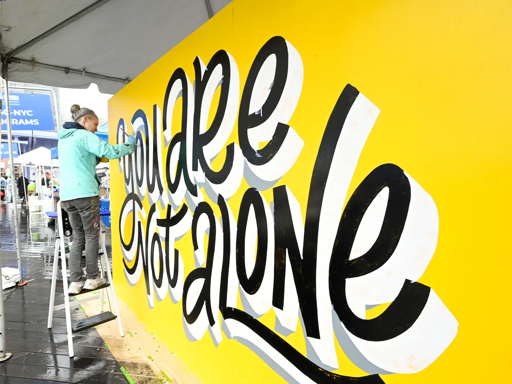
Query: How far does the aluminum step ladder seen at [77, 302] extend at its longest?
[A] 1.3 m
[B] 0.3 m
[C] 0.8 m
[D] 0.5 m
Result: A
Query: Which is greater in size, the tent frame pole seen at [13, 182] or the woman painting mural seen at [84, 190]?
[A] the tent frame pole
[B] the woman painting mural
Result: A
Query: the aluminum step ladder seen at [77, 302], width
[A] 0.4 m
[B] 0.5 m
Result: B
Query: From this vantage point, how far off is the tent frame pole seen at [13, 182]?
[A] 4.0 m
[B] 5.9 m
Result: A
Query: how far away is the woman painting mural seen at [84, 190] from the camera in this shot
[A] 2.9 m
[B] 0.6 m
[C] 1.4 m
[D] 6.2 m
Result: A
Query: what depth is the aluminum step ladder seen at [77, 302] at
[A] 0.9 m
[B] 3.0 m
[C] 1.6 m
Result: B
